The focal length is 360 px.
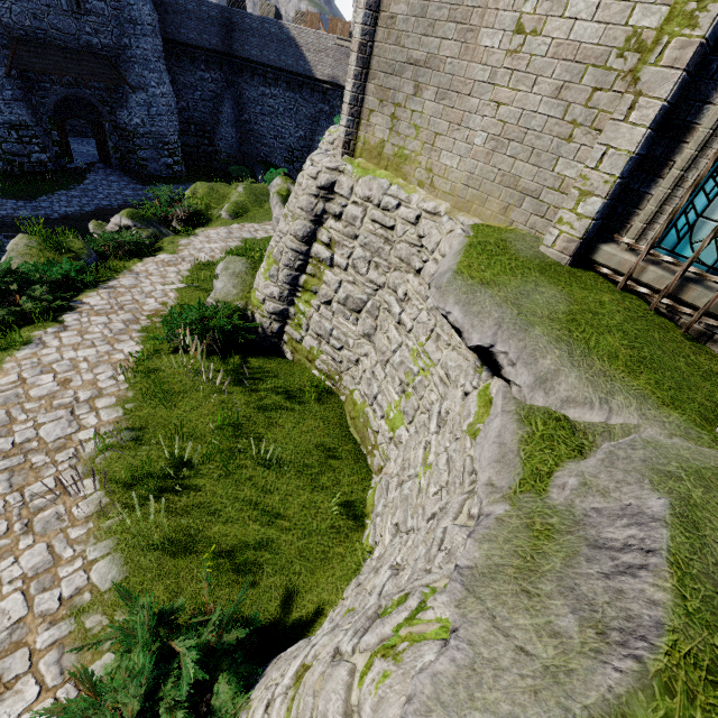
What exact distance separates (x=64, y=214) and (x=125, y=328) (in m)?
15.5

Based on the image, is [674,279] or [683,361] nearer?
[683,361]

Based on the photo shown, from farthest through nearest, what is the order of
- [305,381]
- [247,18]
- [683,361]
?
[247,18] > [305,381] > [683,361]

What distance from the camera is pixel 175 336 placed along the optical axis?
8.06m

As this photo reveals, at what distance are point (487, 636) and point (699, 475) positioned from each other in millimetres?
1687

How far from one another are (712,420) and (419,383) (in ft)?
11.2

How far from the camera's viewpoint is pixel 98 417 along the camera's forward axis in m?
6.43

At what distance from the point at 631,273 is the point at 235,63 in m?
34.4

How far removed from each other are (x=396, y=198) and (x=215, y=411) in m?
5.30

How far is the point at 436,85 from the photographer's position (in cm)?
566

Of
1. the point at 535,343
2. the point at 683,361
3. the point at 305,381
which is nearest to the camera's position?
the point at 535,343

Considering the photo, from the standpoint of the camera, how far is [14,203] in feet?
61.1

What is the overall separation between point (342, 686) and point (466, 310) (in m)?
3.22

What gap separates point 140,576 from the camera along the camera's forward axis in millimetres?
4777

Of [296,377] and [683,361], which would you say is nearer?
[683,361]

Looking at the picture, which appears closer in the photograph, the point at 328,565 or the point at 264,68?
the point at 328,565

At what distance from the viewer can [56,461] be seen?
5707mm

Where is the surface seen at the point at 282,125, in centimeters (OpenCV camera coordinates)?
(-625, -1902, 2919)

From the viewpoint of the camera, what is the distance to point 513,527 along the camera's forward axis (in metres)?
2.37

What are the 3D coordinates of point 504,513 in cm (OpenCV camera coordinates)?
(101, 108, 251)

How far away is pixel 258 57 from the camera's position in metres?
26.6

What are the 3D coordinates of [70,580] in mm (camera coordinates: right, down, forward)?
(-3719, 2852, 4621)

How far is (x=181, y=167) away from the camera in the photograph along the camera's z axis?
91.4 feet
